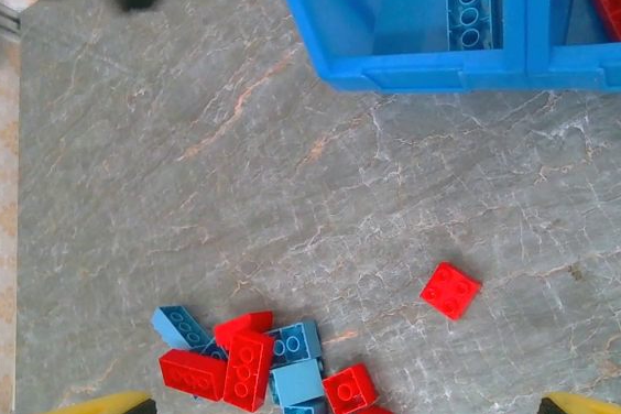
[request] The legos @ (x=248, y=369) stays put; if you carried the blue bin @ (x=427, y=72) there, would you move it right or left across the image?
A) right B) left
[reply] B
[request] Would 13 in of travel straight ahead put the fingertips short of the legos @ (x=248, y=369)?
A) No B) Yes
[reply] A
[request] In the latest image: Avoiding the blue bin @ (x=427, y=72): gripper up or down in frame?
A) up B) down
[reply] B
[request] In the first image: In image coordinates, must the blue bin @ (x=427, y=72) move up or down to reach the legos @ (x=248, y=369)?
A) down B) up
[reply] A
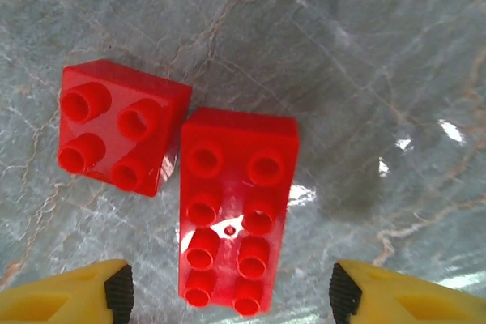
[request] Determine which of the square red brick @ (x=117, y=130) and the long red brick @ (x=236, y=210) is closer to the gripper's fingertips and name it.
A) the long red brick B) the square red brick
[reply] A
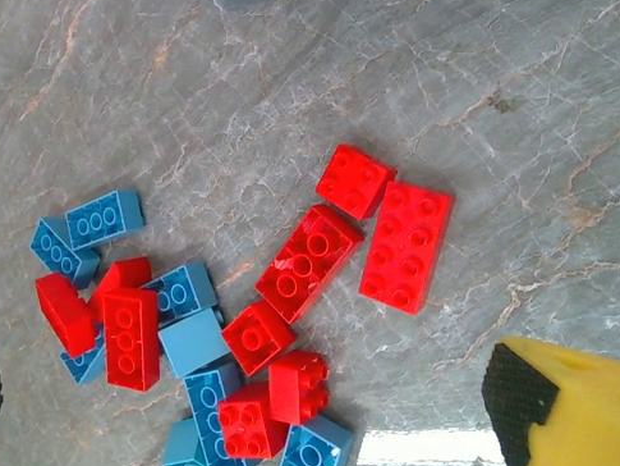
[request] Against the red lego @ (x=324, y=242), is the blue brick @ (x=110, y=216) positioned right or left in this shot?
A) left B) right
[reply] A
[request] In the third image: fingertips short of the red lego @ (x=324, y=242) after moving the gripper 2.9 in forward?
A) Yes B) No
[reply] A
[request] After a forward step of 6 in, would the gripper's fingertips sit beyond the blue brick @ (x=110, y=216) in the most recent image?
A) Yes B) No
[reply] B
